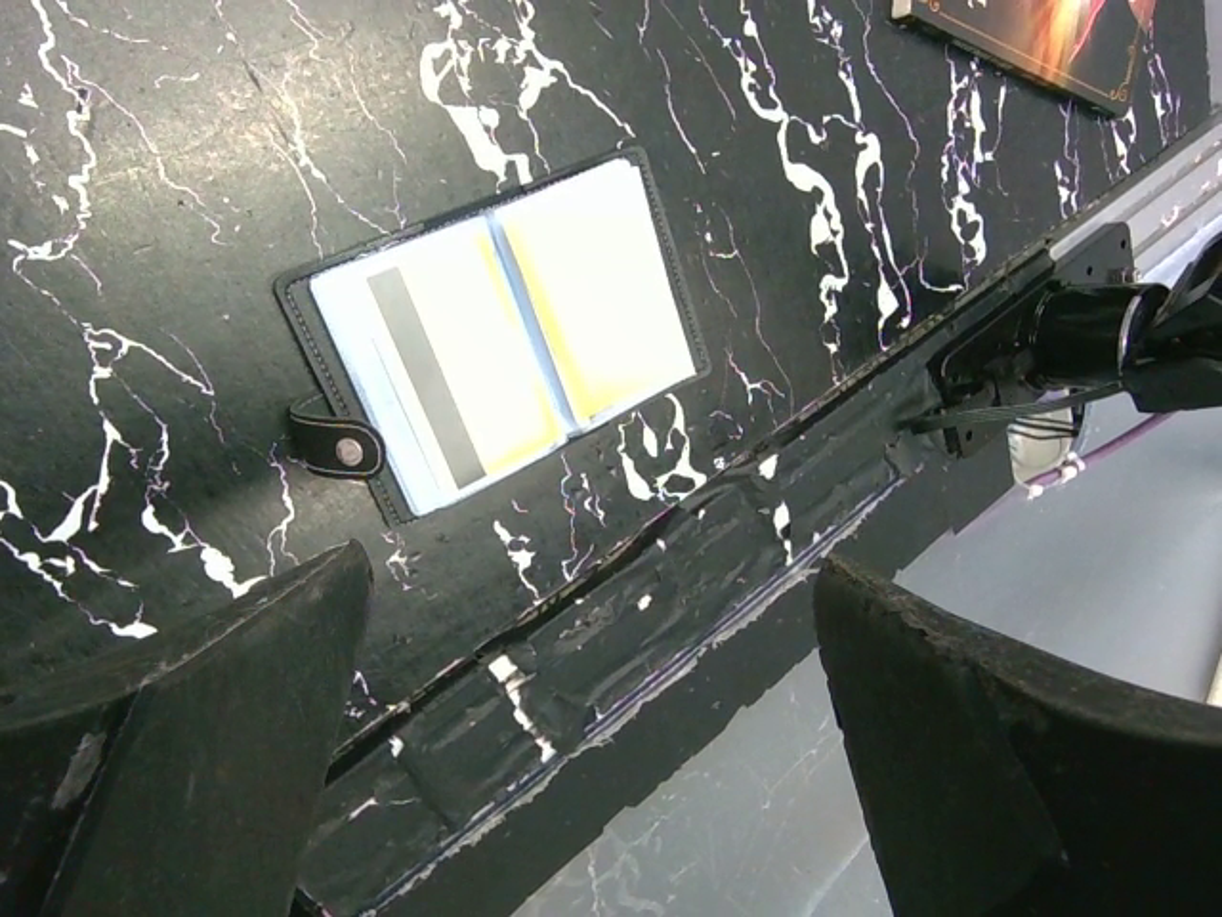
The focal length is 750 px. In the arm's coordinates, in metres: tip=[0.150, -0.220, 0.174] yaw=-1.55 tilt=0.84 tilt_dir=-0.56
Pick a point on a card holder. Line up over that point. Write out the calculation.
Card holder: pixel (468, 342)
Going straight down, the gripper lands at: (385, 445)
Offset right in the picture ≈ 0.034 m
Offset up in the picture ≈ 0.037 m
Picture right, in the arm's axes = (cos(yaw), sin(yaw)) = (cos(-1.55), sin(-1.55)) = (0.021, -1.000)
Picture up, in the arm's axes = (-sin(yaw), cos(yaw)) = (1.000, 0.021)
Move = offset right × picture right + offset up × picture up = 0.034 × (0.021, -1.000) + 0.037 × (1.000, 0.021) = (0.038, -0.033) m
Goal = tip + move = (0.150, -0.220) + (0.038, -0.033) = (0.188, -0.253) m
Distance to move = √(0.038² + (-0.033)²) = 0.050 m
Lined up to begin with (within 0.02 m)? 0.050 ≥ 0.02, so no
